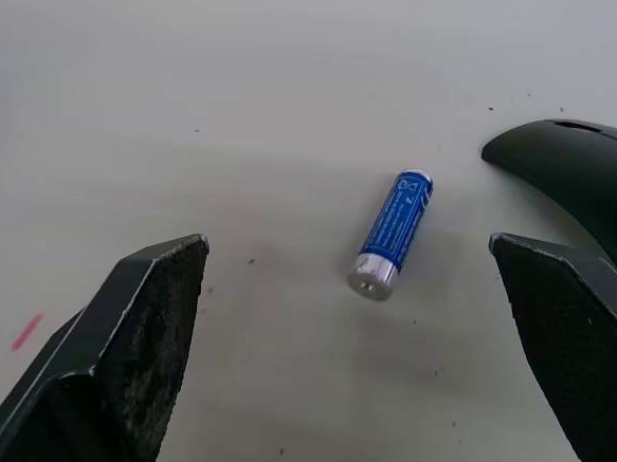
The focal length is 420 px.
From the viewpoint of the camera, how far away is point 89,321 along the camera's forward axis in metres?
0.060

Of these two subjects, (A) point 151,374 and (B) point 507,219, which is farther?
(B) point 507,219

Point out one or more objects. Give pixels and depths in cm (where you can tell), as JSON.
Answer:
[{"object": "pale tabletop", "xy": [235, 99]}, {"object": "battery", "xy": [392, 233], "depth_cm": 13.3}]

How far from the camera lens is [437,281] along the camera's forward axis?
0.433 feet

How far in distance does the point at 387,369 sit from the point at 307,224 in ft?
0.184

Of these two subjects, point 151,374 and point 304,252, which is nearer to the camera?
point 151,374

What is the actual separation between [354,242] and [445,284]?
3.3 centimetres

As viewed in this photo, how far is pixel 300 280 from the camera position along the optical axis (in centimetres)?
13.3

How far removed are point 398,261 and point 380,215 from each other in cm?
2.0

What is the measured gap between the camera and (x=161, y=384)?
7.1 cm

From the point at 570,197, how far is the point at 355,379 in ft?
0.307

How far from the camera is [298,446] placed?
99 millimetres

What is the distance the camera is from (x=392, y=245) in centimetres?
13.0

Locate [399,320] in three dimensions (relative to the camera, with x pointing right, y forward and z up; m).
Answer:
(0.027, 0.125, -0.027)

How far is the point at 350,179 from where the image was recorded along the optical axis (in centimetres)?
16.0

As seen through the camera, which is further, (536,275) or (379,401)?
(379,401)

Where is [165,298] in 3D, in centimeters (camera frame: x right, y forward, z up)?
(-2.6, 7.4, -1.2)

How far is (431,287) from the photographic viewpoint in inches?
5.15
